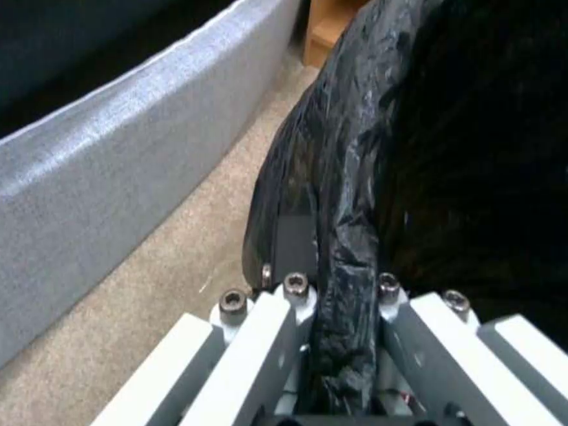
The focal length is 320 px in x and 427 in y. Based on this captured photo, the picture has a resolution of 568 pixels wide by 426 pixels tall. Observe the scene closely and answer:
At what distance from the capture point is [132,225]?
1.429 ft

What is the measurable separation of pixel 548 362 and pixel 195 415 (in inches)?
3.04

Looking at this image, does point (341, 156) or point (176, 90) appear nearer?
point (341, 156)

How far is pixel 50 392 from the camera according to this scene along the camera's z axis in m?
0.364

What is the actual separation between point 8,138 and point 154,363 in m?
0.320

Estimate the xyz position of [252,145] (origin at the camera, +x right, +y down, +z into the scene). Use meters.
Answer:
(-0.059, -0.097, 0.612)

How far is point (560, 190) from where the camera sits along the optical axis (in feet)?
0.594

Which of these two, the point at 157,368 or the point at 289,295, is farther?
the point at 289,295

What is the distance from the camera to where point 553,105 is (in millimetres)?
166

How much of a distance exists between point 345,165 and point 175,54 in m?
0.370

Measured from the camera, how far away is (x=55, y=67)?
0.300 meters

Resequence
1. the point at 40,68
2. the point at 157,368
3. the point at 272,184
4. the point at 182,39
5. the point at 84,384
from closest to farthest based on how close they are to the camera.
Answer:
the point at 157,368 → the point at 272,184 → the point at 40,68 → the point at 84,384 → the point at 182,39

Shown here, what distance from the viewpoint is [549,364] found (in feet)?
0.226

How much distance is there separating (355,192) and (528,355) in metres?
0.053

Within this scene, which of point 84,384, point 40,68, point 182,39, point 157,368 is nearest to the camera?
point 157,368

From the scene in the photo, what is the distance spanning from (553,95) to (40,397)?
1.654 feet

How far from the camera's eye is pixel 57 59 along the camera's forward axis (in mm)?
299

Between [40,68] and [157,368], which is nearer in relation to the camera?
[157,368]

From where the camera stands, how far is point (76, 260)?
0.378 m

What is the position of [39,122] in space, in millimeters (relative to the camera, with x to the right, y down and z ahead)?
(-235, -65, 307)

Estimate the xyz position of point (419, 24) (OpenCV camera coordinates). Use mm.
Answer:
(49, -52, 113)

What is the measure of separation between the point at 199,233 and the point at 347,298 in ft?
1.423

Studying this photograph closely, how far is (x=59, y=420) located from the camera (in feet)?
1.155
